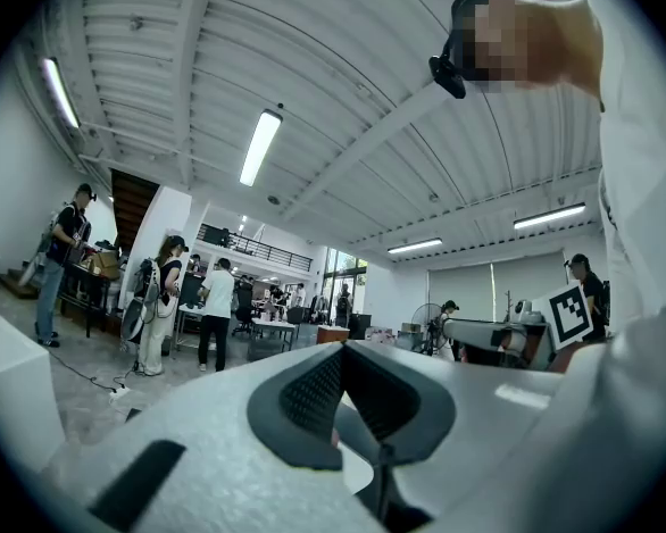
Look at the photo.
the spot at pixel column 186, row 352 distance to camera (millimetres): 2055
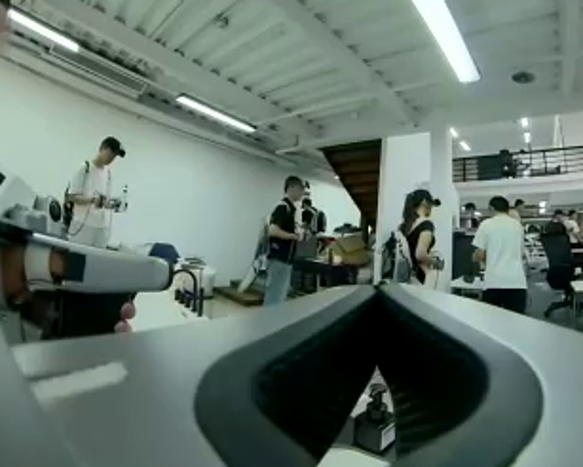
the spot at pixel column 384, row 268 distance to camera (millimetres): 2530
